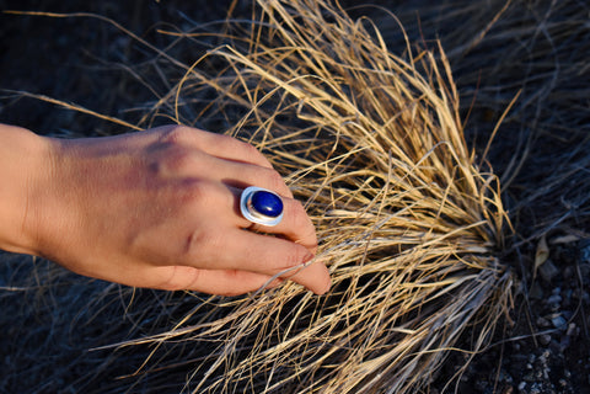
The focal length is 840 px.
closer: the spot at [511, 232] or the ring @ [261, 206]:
the ring @ [261, 206]
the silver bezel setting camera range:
38.1 cm
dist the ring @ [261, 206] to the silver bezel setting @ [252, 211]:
0.5 cm
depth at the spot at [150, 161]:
39.3 cm
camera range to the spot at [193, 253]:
37.8 cm
